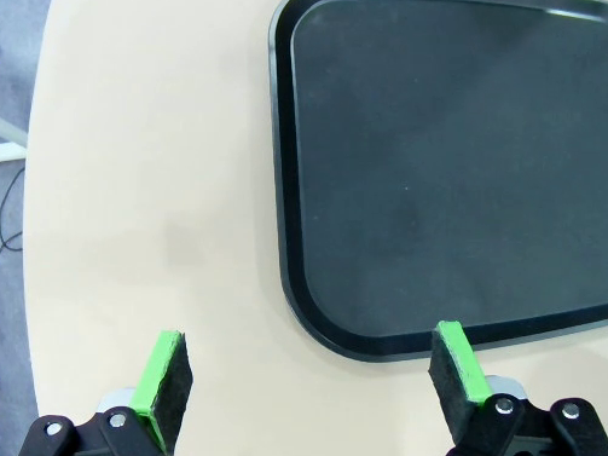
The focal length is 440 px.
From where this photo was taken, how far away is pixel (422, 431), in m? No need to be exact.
0.26 metres.
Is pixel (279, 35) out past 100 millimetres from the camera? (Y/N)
Y.
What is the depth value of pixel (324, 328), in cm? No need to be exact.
26 centimetres.
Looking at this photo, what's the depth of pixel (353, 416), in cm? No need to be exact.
26 centimetres.
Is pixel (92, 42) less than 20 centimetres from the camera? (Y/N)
N.
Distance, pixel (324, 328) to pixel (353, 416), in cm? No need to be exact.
6 centimetres.
